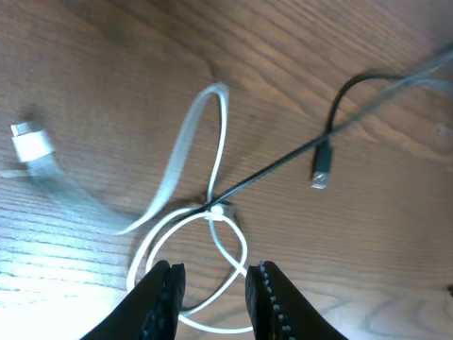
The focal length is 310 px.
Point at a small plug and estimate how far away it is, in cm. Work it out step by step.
Pixel: (324, 151)
Edges: (318, 188), (325, 142)
Apparent span = √((325 − 318)² + (188 − 142)²) = 47 px
Actual span ≈ 4.7 cm
Depth = focal length × actual span ÷ apparent span = 310 × 4.7 ÷ 47 = 31.0 cm
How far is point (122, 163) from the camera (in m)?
0.219
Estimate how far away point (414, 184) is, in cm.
37.5
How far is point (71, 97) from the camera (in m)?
0.199
